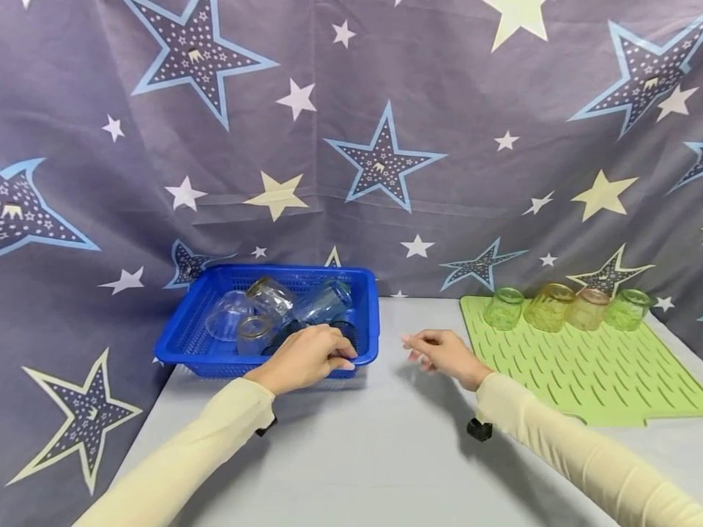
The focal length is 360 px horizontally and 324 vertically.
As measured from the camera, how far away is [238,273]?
771 mm

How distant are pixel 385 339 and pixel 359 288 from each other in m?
0.129

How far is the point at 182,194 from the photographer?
60.4 centimetres

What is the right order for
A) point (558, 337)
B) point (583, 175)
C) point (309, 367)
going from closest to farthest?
point (309, 367) → point (583, 175) → point (558, 337)

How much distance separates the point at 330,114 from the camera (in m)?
0.567

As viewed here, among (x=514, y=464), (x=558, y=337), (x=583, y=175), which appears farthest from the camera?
(x=558, y=337)

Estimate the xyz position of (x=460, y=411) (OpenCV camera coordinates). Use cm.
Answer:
(18.2, 27.6, 58.8)

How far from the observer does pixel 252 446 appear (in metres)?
0.545

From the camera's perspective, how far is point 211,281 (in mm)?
751

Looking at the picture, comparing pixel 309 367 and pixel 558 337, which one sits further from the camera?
pixel 558 337

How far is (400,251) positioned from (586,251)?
395 millimetres

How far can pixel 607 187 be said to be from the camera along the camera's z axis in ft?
2.083

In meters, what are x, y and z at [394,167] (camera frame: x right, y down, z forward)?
(0.073, -0.177, 0.591)

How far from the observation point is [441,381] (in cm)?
63.3

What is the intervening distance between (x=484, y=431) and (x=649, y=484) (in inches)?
7.25

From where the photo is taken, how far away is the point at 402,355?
26.88 inches

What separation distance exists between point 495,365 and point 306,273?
0.430 meters

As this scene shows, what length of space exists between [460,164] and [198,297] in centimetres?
54.5

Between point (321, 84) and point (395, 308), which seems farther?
point (395, 308)

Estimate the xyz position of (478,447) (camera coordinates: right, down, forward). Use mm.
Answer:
(194, 311, 532)

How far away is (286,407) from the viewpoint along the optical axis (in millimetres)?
594

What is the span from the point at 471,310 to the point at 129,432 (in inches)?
26.44
